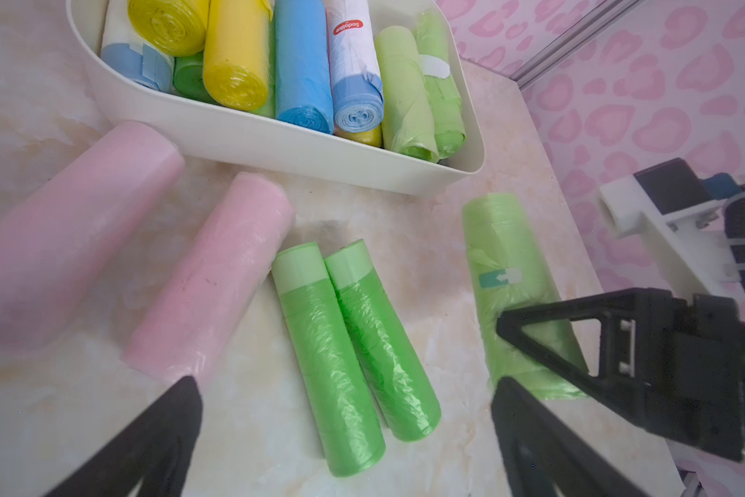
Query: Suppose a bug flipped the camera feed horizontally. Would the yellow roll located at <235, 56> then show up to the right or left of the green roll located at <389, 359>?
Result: right
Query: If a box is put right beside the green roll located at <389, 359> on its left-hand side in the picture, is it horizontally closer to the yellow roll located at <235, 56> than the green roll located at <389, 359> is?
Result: yes
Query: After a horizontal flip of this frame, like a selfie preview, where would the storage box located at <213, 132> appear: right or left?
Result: right
